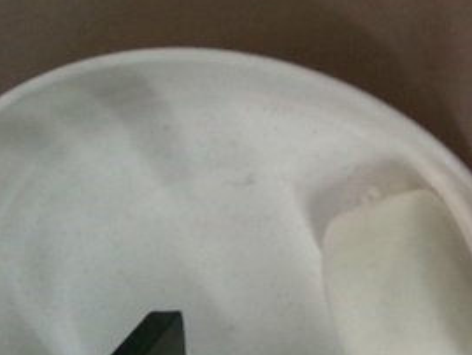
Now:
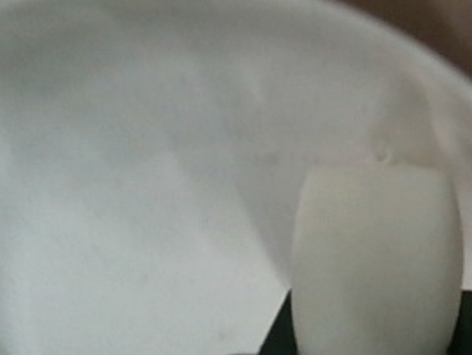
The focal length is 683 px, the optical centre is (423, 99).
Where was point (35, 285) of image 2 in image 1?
[76, 309]
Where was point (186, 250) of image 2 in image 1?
[193, 263]
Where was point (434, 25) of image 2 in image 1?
[363, 56]
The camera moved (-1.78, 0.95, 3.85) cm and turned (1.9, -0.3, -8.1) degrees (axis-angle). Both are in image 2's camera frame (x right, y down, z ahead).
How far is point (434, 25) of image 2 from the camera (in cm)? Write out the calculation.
Same point in image 1: (363, 56)
Lens distortion: small
Without the rotation = (363, 56) rotated by (-1.9, 0.3, 8.1) degrees = (372, 71)
Parallax in x = 372 - 434 = -62 px
Pixels from centre = 372 - 423 = -51 px
Depth = (focal length · move right - pixels from centre · move ahead) / parallax = (683 · (-1.78) - (-51) · 3.85) / (-62) = (-1215.74 - (-196.35)) / (-62) = -1019.39 / (-62) = 16.4 cm
